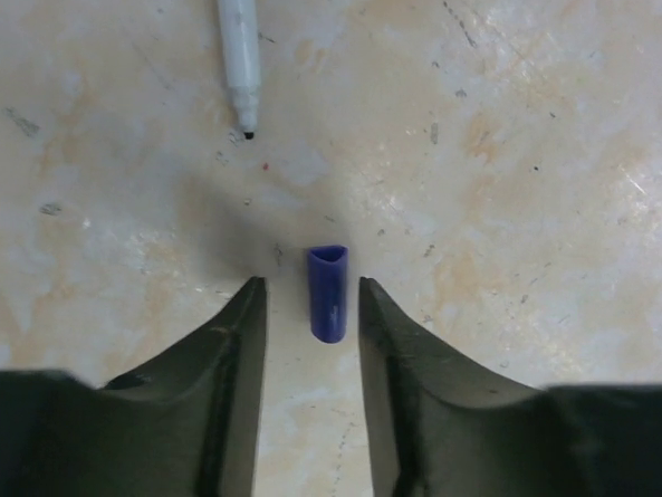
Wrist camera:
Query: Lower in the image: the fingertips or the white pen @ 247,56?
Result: The fingertips
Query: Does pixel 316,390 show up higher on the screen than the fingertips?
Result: Nope
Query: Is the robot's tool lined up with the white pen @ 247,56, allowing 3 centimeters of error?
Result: Nope
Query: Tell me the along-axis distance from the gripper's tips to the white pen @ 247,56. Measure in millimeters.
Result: Roughly 32 millimeters
